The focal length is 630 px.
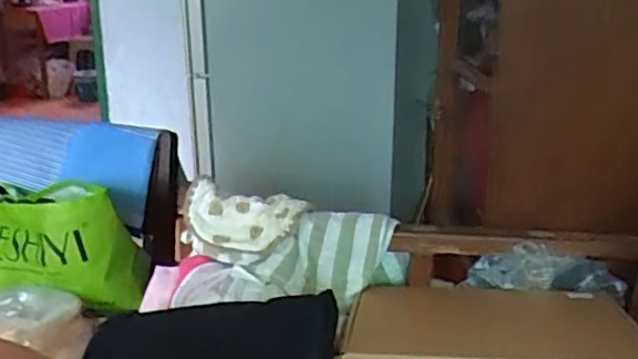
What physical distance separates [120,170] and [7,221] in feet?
0.655

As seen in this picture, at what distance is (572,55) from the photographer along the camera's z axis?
1042mm

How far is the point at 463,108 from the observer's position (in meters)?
1.312

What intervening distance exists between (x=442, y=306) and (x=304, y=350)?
26.2 centimetres

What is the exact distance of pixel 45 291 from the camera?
0.956 meters

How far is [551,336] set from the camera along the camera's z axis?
0.787 m

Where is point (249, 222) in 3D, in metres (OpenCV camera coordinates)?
(-0.099, 0.061, 0.896)

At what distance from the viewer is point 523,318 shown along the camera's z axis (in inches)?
32.34

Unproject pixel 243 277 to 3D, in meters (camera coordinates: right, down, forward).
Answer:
(-0.105, 0.136, 0.868)

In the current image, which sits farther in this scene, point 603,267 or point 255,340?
point 603,267

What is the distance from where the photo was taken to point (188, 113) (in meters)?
2.232

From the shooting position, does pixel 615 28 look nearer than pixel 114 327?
No

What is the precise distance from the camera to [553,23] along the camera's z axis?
100.0 cm

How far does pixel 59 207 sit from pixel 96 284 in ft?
0.440

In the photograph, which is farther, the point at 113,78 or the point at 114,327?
the point at 113,78

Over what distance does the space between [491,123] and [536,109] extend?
10.6cm

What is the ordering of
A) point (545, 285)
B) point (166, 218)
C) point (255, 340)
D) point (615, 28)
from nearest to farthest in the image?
point (255, 340) < point (545, 285) < point (615, 28) < point (166, 218)

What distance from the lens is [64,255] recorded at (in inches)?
36.69

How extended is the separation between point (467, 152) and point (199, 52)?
1.102 meters

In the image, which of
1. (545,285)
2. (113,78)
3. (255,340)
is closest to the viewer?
(255,340)

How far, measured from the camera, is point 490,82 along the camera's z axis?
1123mm

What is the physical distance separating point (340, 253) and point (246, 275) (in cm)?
14.0

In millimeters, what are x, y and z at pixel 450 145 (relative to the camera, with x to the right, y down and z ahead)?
(313, -81, 1497)
